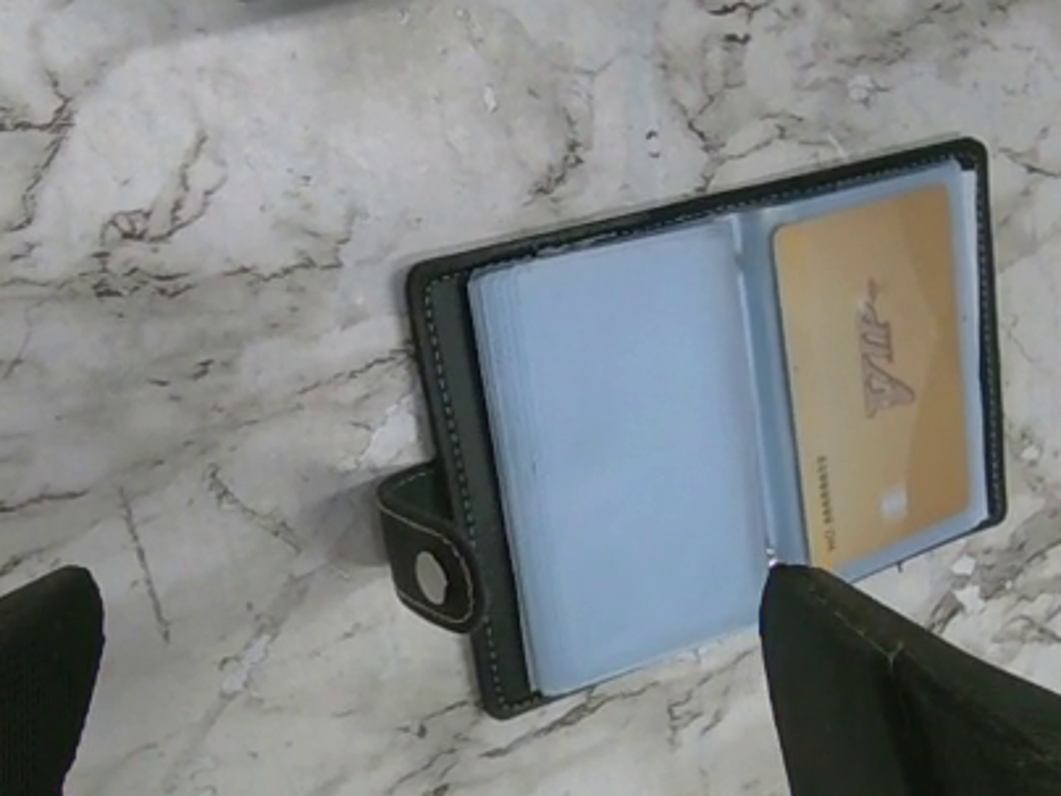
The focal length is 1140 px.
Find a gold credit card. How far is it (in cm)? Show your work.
Position in the image: (865, 261)
Endpoints: (860, 206), (896, 543)
Size in pixels = sqrt((896 - 860)**2 + (543 - 206)**2) = 339 px
Actual size ~ 8.5 cm
Depth = focal length * actual size / size in pixels = 1140 * 8.5 / 339 = 28.6 cm
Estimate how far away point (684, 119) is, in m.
0.253
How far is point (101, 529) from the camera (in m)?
0.214
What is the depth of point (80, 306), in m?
0.205
